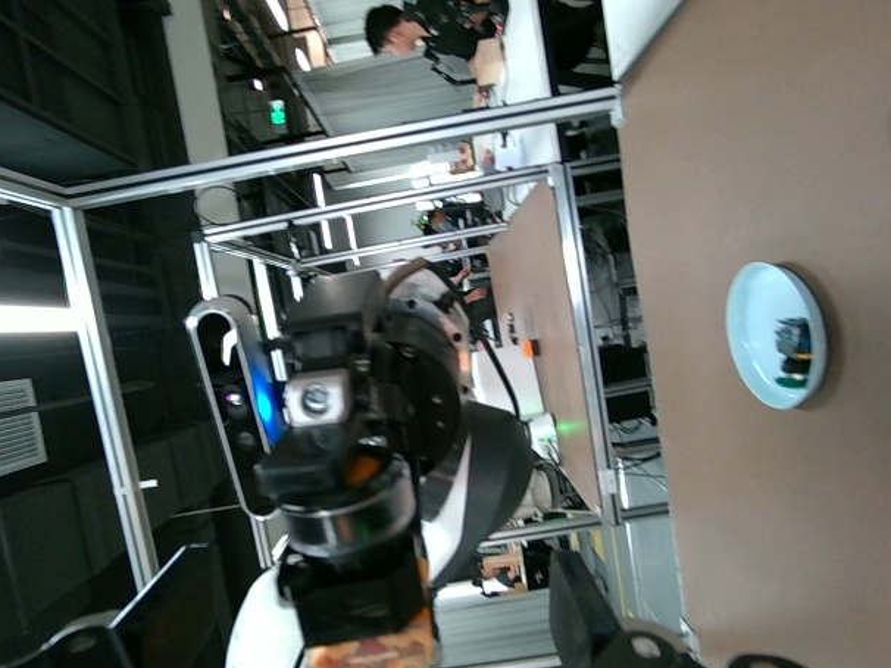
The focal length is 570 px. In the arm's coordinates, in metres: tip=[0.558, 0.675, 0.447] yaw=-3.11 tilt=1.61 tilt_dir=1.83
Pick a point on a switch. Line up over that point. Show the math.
Switch: pixel (369, 664)
Going straight down, the gripper lands: right of the image
Offset right in the image ≈ 0.008 m, after correcting for the viewing angle (in raw pixels, the point is left of the landing spot)
Offset up in the image ≈ 0.026 m
Image right, in the arm's axes = (cos(yaw), sin(yaw)) = (cos(-3.11), sin(-3.11)) = (-1.000, -0.032)
Image up, in the arm's axes = (-sin(yaw), cos(yaw)) = (0.032, -1.000)
Move = offset right × image right + offset up × image up = 0.008 × (-1.000, -0.032) + 0.026 × (0.032, -1.000) = (-0.007, -0.026) m
Target = tip + move = (0.558, 0.675) + (-0.007, -0.026) = (0.551, 0.649) m
Length of the move = √((-0.007)² + (-0.026)²) = 0.027 m
Lined up before the move (within 0.02 m)? 0.027 ≥ 0.02, so no
